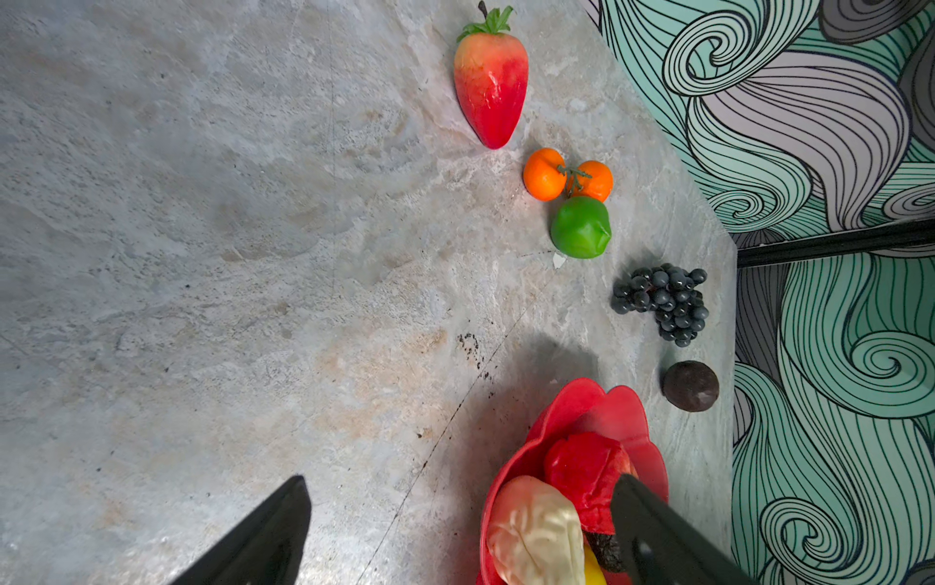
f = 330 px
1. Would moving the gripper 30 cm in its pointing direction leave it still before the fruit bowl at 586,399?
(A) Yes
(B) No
(B) No
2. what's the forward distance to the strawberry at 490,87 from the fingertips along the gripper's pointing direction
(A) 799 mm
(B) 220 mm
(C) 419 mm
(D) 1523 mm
(B) 220 mm
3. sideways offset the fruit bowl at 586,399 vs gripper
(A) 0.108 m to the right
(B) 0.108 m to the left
(A) 0.108 m to the right
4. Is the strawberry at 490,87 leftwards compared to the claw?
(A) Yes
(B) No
(B) No
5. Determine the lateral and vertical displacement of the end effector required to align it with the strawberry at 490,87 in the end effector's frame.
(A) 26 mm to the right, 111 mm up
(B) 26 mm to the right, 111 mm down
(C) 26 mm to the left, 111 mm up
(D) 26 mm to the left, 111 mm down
(A) 26 mm to the right, 111 mm up
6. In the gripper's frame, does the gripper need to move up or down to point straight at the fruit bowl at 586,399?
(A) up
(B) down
(B) down
